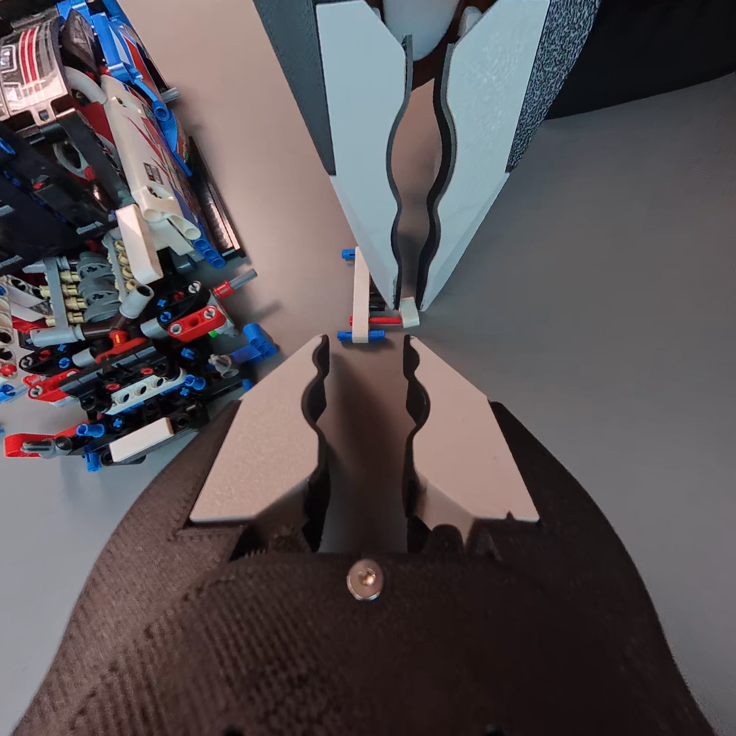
depth at the spot at pixel (x=263, y=254): 18 centimeters
measured depth of the spot at pixel (x=724, y=36): 17 centimeters
depth at the spot at pixel (x=732, y=557): 12 centimeters
